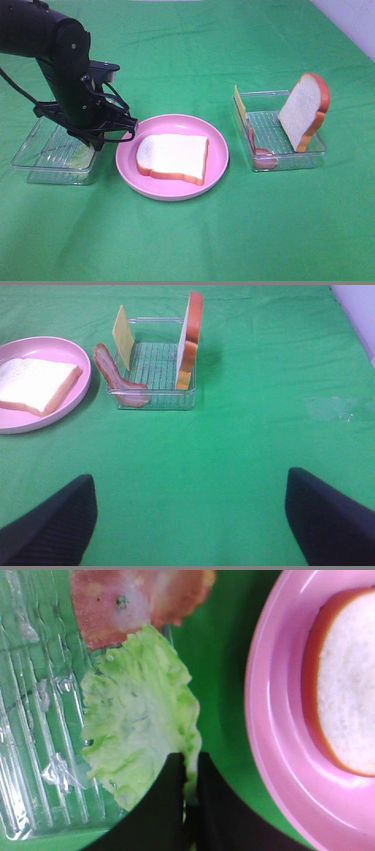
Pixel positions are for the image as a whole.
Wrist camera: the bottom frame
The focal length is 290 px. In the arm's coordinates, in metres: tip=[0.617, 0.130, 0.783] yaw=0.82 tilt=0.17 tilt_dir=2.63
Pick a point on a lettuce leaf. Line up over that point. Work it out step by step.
Lettuce leaf: pixel (135, 717)
Where the gripper would land: (188, 734)
Gap right in the picture ≈ -0.026 m
Gap up in the picture ≈ 0.016 m
Picture right, in the arm's axes = (cos(yaw), sin(yaw)) = (cos(0.82), sin(0.82)) = (0.682, 0.731)
Picture up, in the arm's axes = (-sin(yaw), cos(yaw)) = (-0.731, 0.682)
Move = gap right × picture right + gap up × picture up = -0.026 × (0.682, 0.731) + 0.016 × (-0.731, 0.682) = (-0.029, -0.008) m
New position = tip + move = (0.617, 0.130) + (-0.029, -0.008) = (0.588, 0.122) m
Length of the move = √((-0.029)² + (-0.008)²) = 0.030 m
Lined up to begin with (within 0.02 m)? 0.030 ≥ 0.02, so no
